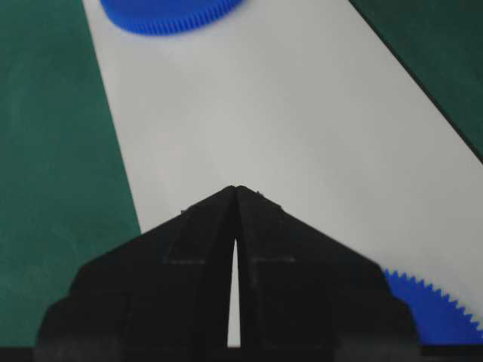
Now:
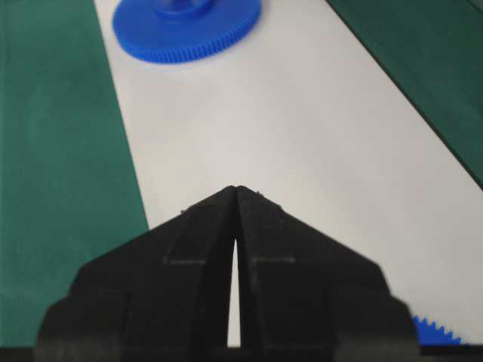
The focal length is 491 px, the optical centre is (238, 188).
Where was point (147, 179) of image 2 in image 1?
[135, 164]
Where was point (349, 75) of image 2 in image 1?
[350, 50]
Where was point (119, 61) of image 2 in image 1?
[103, 33]
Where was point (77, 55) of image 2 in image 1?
[57, 27]
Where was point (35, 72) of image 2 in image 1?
[13, 46]
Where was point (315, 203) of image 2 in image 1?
[314, 191]
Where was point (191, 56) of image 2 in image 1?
[179, 30]
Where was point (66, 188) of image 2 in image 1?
[49, 175]
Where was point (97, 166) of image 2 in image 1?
[82, 150]
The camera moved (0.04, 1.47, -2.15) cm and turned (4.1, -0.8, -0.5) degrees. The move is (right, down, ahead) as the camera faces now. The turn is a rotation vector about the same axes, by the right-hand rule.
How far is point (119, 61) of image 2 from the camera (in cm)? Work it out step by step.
Same point in image 1: (103, 33)
Lens distortion: small
Corrected for the turn = (103, 33) rotated by (-4.1, 0.8, 0.5) degrees = (114, 70)
Parallax in y = 70 - 61 = 9 px, too small to triangulate
Depth by eye ~ 47.2 cm
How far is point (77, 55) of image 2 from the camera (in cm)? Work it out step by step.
Same point in image 1: (57, 27)
Lens distortion: small
Corrected for the turn = (57, 27) rotated by (-4.1, 0.8, 0.5) degrees = (70, 64)
Parallax in y = 64 - 55 = 9 px, too small to triangulate
Depth by eye ~ 49.9 cm
